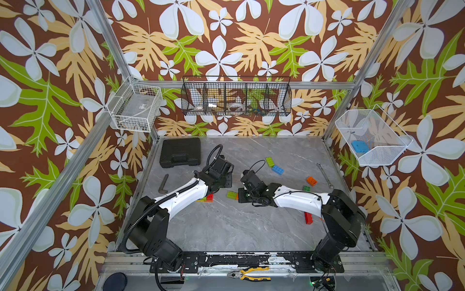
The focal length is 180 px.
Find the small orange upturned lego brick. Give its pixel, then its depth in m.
(310, 180), 1.000 m
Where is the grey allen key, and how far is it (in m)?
(161, 189), 0.972 m
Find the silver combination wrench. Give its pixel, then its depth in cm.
(318, 163), 108.6 cm
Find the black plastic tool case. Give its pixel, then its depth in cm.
(172, 154), 105.9 cm
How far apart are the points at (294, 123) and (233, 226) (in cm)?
76.6
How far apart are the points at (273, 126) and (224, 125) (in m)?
0.340
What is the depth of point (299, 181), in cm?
102.1
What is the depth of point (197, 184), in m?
0.583
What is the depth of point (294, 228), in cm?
85.6
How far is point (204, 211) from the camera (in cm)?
90.3
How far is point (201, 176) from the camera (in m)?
0.632
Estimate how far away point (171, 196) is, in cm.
49.3
